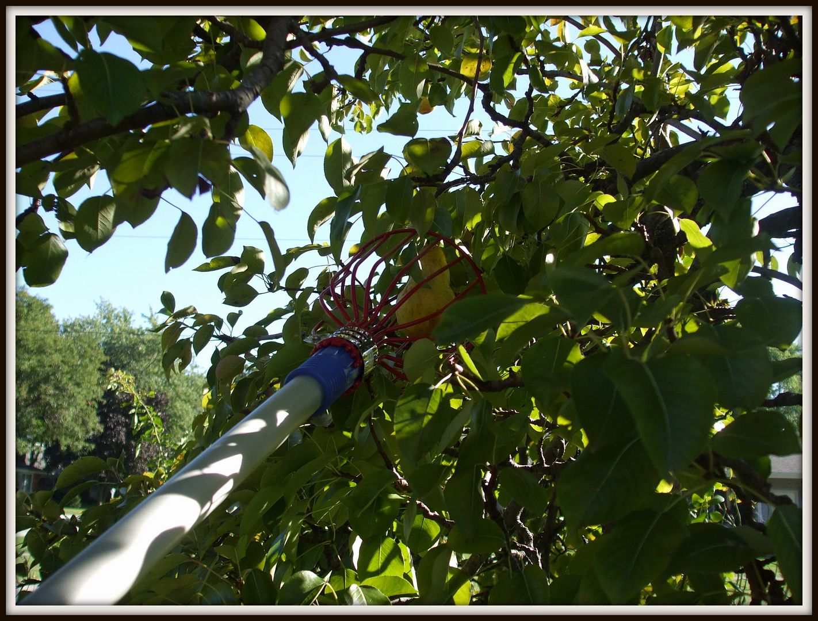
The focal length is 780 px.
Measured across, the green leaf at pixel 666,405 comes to 5.9 centimetres.
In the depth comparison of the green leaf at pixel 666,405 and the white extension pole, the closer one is the green leaf.
